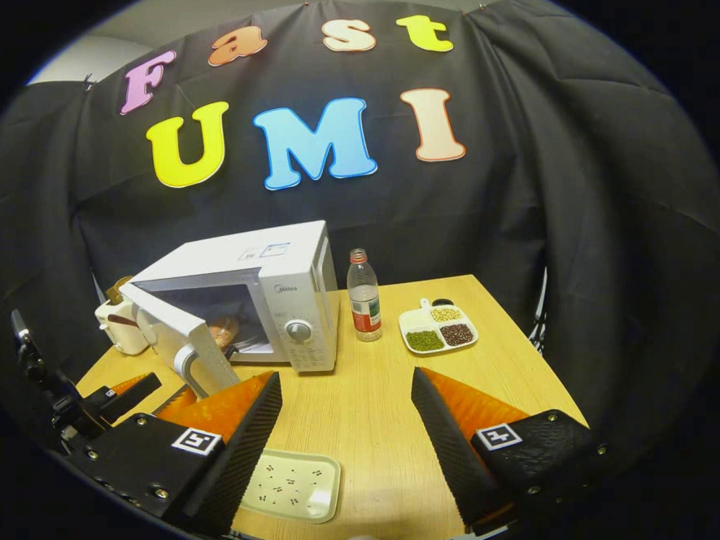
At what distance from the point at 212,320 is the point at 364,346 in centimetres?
34.8

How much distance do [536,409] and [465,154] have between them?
78.5cm

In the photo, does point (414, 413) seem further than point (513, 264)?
No

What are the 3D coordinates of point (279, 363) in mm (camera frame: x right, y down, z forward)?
(-164, 220, 490)

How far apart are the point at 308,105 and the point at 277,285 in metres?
0.669

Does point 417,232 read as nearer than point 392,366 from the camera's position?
No

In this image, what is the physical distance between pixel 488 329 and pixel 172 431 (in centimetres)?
58.3

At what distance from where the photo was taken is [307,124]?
672 millimetres

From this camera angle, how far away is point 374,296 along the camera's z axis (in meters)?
0.513

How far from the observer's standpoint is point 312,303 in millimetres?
384

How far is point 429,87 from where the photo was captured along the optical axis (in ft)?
2.047

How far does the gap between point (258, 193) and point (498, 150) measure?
0.788 m

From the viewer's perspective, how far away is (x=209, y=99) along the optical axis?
23.28 inches

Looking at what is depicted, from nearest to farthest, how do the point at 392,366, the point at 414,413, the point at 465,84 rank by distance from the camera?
1. the point at 414,413
2. the point at 392,366
3. the point at 465,84

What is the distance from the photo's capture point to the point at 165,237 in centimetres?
75.1

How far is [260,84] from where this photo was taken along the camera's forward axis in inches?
23.63

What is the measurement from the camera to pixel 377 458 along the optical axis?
276 millimetres

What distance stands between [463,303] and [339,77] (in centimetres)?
85.8

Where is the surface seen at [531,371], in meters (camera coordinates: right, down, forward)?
(0.319, 0.210, 0.369)

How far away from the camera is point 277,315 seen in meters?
0.390

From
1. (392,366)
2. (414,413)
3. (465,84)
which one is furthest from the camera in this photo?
(465,84)

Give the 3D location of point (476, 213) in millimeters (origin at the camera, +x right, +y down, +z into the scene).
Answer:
(375, -203, 759)

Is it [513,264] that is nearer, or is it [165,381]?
[165,381]
